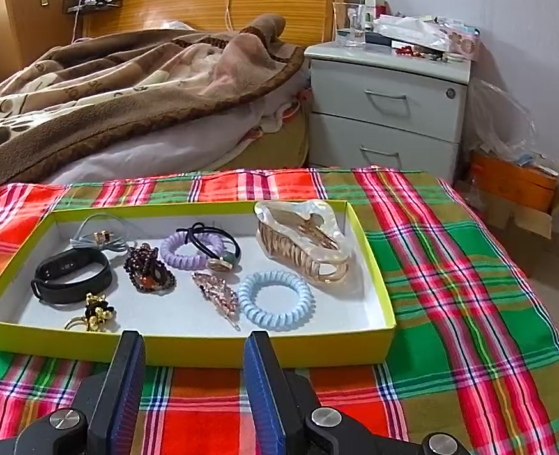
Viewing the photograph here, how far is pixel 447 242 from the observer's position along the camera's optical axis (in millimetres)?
349

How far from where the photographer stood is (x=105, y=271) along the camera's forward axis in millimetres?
281

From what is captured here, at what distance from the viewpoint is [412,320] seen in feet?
0.886

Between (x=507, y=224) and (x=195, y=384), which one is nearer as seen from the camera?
(x=195, y=384)

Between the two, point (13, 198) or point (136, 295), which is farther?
point (13, 198)

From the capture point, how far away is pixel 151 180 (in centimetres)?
44.6

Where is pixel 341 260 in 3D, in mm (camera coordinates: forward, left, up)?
(279, -45, -23)

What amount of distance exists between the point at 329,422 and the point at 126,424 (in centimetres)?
4.4

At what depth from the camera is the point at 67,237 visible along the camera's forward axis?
0.341 meters

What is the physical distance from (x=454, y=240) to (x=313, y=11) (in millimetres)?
1119

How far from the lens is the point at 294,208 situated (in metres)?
0.326

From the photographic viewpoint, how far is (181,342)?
0.213 meters

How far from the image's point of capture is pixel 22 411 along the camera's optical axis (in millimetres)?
182

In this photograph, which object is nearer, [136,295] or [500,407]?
[500,407]

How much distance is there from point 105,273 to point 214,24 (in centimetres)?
142.5

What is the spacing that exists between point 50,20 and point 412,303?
215.9 centimetres

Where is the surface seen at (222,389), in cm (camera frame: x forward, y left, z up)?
(22.0, 3.2, -9.7)

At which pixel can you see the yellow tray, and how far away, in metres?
(188, 350), 0.218 metres
